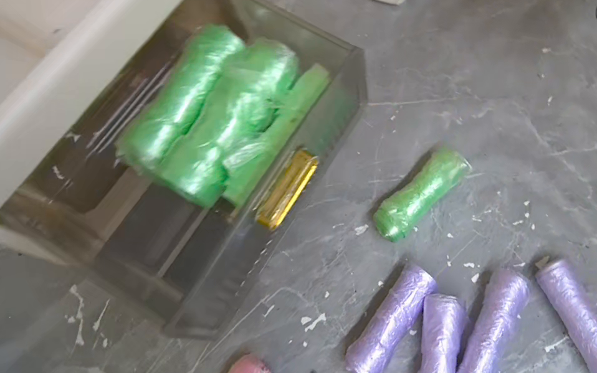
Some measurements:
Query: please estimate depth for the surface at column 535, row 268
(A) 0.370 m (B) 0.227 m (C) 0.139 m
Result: A
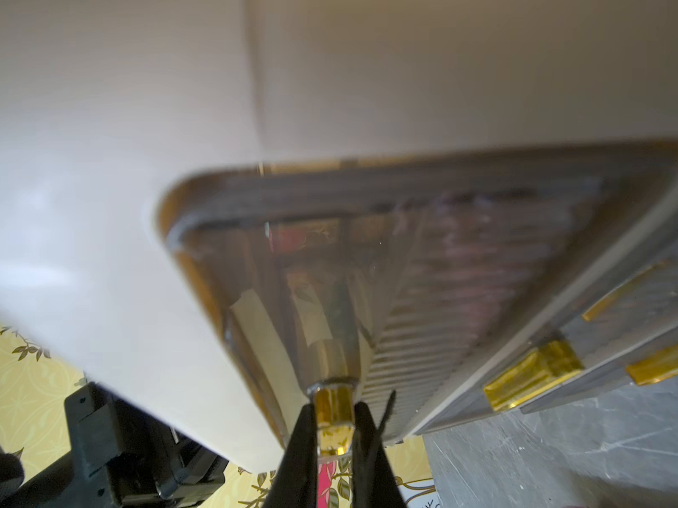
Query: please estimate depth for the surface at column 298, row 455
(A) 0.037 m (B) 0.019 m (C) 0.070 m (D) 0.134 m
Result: C
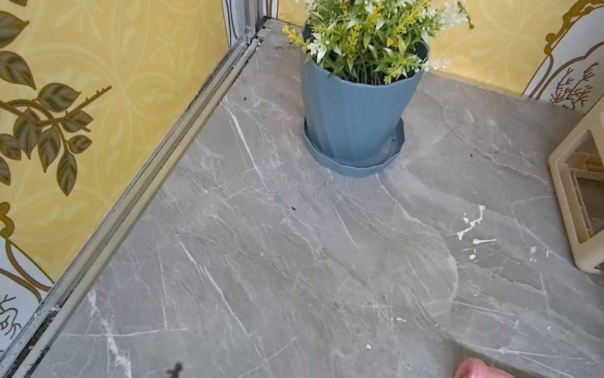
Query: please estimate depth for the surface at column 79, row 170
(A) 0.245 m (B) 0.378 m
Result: B
